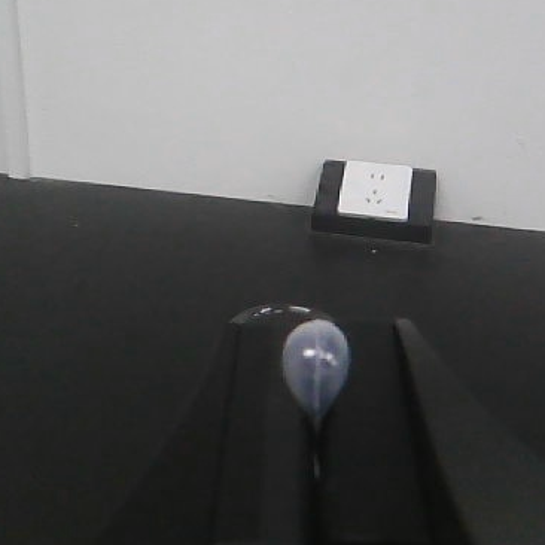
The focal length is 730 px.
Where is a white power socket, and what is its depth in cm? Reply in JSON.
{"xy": [377, 189], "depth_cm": 90.7}
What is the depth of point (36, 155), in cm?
102.9
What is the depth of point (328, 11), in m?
0.902
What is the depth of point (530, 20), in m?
0.866
